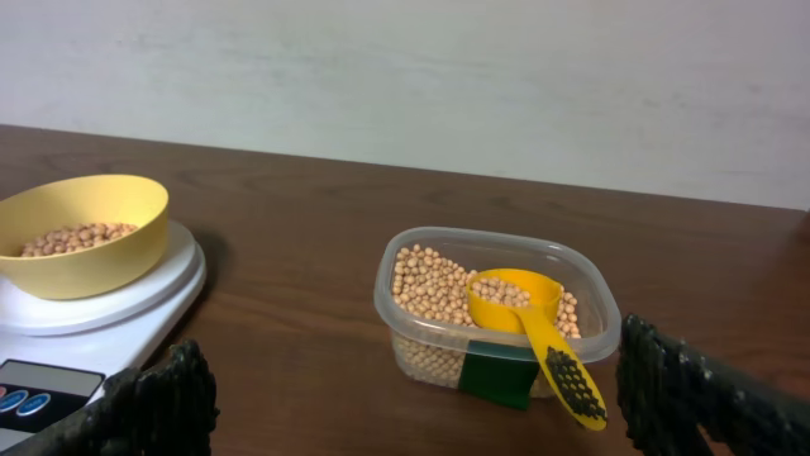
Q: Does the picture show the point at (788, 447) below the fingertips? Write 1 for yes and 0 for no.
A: 1
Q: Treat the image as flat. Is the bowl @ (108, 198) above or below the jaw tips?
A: above
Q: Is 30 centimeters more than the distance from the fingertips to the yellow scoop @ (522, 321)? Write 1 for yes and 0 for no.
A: 1
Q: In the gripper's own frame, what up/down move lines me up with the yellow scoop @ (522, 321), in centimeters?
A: 8.5 centimeters down
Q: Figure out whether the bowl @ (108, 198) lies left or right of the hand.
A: left
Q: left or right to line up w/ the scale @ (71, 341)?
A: left
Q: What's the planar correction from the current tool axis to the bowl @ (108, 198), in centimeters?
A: 25.0 centimeters left / 5.1 centimeters down
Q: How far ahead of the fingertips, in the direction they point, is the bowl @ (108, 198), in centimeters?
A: 25.0 centimeters
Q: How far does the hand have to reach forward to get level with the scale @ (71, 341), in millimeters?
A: 142 millimeters
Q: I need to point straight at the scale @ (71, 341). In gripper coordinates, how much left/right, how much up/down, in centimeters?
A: 22.2 centimeters left / 11.2 centimeters down
